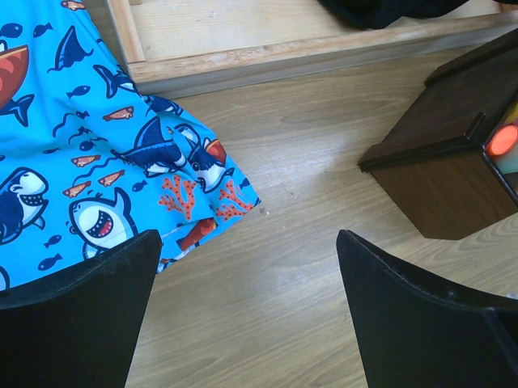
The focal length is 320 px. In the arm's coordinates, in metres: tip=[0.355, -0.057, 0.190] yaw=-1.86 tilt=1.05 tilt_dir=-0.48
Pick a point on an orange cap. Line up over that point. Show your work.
Orange cap: pixel (504, 139)
Where the gripper would land: (200, 240)
Gap right in the image ~ 0.220 m
Gap up in the image ~ 0.079 m
Image right, in the arm's axes = (cos(yaw), sin(yaw)) = (cos(-1.86), sin(-1.86)) = (-0.285, -0.958)
Image up, in the arm's axes = (-sin(yaw), cos(yaw)) = (0.958, -0.285)
Move = gap right * image right + gap up * image up = 0.220 * (-0.285, -0.958) + 0.079 * (0.958, -0.285) = (0.013, -0.233) m
Goal = tip + move = (0.355, -0.057) + (0.013, -0.233) = (0.368, -0.290) m
Length of the move = sqrt(0.013**2 + (-0.233)**2) = 0.233 m
Already lined up (within 0.02 m)? 0.233 >= 0.02, so no
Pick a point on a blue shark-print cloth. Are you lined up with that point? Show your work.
Blue shark-print cloth: pixel (105, 163)
Where the gripper would land: (200, 240)
Gap right in the image ~ -0.087 m
Gap up in the image ~ 0.069 m
Image right, in the arm's axes = (cos(yaw), sin(yaw)) = (cos(-1.86), sin(-1.86)) = (-0.285, -0.958)
Image up, in the arm's axes = (-sin(yaw), cos(yaw)) = (0.958, -0.285)
Move = gap right * image right + gap up * image up = -0.087 * (-0.285, -0.958) + 0.069 * (0.958, -0.285) = (0.091, 0.064) m
Goal = tip + move = (0.355, -0.057) + (0.091, 0.064) = (0.446, 0.007) m
Length of the move = sqrt(0.091**2 + 0.064**2) = 0.111 m
Lined up (within 0.02 m)? 0.111 >= 0.02, so no
